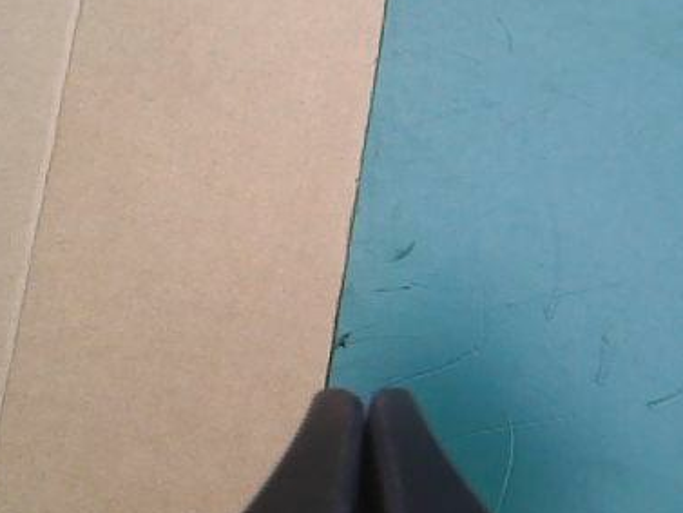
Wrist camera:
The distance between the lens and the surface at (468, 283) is 26.8 cm.
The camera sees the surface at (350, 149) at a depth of 27.5 cm.
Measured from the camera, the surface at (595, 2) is 27.1 cm away.
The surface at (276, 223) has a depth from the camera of 27.6 cm.
